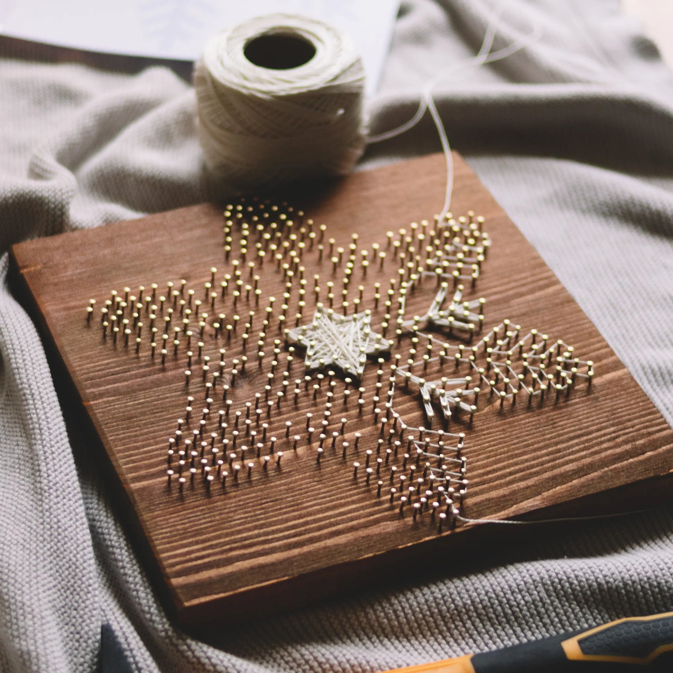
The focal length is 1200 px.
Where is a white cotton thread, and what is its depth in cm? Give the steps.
Position in the image: (280, 106)
Edge pixels: (198, 133), (363, 78)
Span in pixels = √((363 - 198)² + (133 - 78)²) = 174 px
Real span ≈ 6.5 cm
Depth = focal length × real span / span in pixels = 1200 × 6.5 / 174 = 44.8 cm
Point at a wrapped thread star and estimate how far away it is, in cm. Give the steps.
Position in the image: (338, 341)
Edge pixels: (287, 336), (391, 345)
Span in pixels = √((391 - 287)² + (345 - 336)²) = 104 px
Real span ≈ 3.6 cm
Depth = focal length × real span / span in pixels = 1200 × 3.6 / 104 = 41.5 cm
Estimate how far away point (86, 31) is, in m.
0.523
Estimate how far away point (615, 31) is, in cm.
54.7
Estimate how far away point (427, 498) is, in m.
0.380
